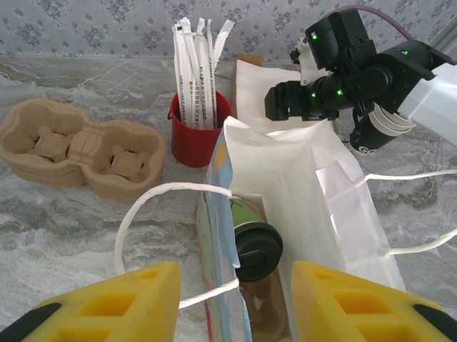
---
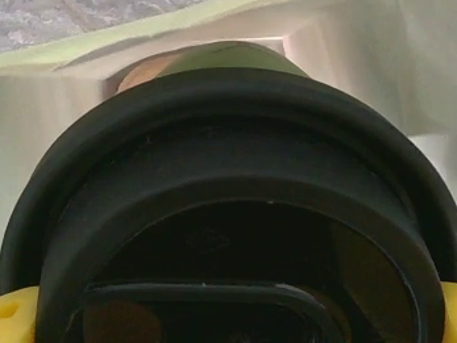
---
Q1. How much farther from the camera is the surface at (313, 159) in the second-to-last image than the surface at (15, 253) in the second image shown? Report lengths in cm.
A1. 21

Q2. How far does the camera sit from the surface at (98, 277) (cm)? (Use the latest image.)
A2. 8

